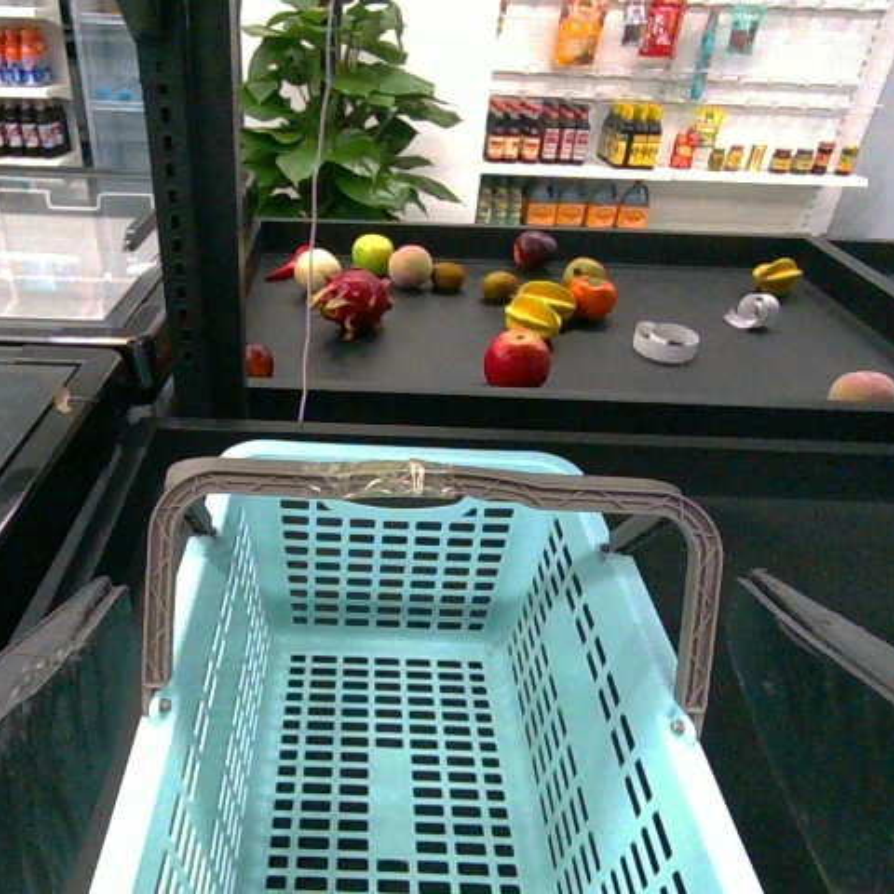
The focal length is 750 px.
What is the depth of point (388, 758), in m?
0.583
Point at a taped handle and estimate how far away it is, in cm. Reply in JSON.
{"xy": [194, 479], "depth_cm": 37.2}
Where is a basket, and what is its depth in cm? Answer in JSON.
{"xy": [410, 678], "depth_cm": 65.1}
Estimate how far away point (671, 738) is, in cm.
38.5
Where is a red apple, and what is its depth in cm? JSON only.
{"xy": [518, 362], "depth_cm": 107.8}
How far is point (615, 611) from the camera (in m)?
0.464
